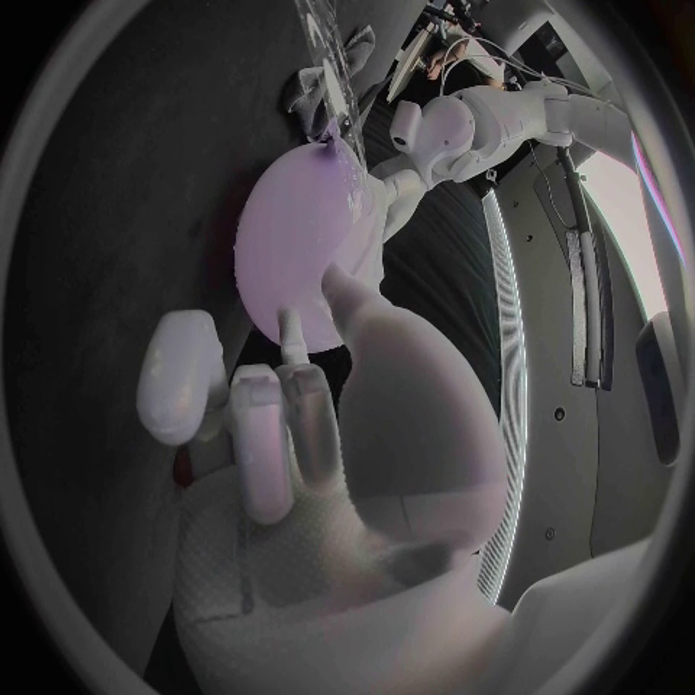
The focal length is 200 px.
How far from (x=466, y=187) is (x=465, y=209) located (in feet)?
1.596

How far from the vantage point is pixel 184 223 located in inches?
3.64

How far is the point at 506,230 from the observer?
58.00 inches

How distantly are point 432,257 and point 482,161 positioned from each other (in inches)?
39.68

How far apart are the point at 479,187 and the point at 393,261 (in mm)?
2089

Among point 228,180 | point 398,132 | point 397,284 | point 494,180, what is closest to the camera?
point 228,180

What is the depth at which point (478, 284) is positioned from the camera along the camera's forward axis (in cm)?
128.4

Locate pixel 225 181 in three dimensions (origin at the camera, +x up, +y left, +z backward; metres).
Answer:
(0.099, 0.088, -0.111)

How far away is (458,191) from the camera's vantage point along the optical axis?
5.071 feet

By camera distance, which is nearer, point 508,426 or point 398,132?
point 398,132

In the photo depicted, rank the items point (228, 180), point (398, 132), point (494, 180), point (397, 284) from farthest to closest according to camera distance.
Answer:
point (494, 180) > point (397, 284) > point (398, 132) > point (228, 180)

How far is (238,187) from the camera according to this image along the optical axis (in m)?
0.129

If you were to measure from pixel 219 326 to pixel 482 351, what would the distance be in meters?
1.460

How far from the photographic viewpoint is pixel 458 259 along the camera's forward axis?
4.019ft

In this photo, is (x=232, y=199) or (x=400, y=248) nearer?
(x=232, y=199)

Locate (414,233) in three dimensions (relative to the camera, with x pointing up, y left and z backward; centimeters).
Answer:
(55.5, -44.8, -107.9)

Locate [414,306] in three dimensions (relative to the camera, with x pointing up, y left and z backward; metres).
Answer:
(0.165, -0.375, -0.958)

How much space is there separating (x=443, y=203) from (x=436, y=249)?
21.62 inches

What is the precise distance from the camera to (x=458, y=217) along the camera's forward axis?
1.392 m

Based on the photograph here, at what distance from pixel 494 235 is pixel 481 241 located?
33.6 cm

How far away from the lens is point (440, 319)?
1.024 metres

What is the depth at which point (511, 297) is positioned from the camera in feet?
4.237

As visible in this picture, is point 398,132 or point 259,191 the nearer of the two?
point 259,191
